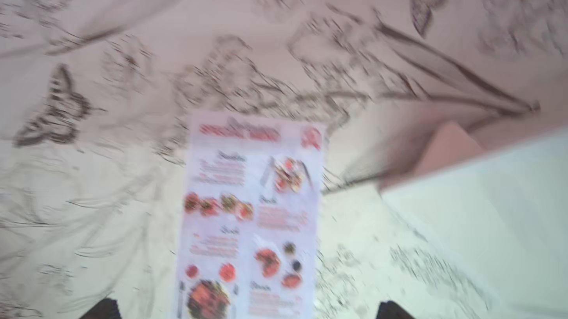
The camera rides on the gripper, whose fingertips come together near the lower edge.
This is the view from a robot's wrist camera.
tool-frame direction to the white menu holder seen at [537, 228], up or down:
down
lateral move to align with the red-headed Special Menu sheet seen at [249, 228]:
0.002 m left
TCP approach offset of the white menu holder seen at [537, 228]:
0.083 m
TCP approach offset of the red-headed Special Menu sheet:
0.145 m
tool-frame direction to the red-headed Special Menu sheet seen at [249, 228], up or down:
down
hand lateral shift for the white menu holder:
0.199 m right
